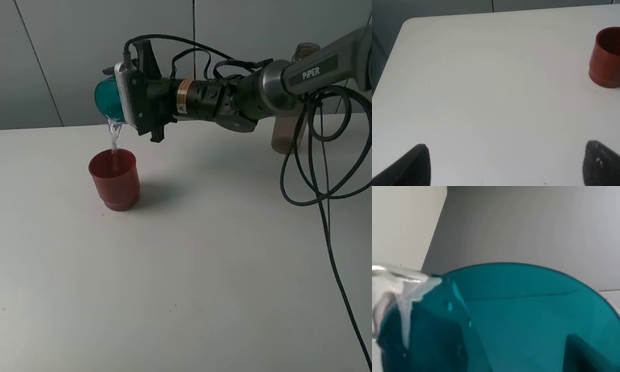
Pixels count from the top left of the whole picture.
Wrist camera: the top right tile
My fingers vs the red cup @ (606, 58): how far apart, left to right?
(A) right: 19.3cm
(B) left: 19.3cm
(A)
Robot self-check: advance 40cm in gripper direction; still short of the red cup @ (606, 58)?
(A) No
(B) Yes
(A)
